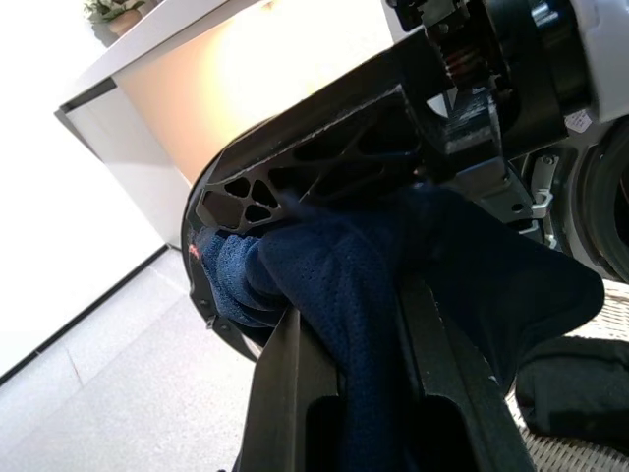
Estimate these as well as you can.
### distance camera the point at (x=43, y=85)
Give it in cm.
132.1 centimetres

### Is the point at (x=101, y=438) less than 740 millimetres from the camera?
no

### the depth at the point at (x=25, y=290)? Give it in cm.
143.7 centimetres

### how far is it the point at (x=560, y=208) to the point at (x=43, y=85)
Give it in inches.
62.5 inches

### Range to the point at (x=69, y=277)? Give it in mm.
1523 millimetres

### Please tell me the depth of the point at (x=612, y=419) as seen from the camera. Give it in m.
0.315 metres

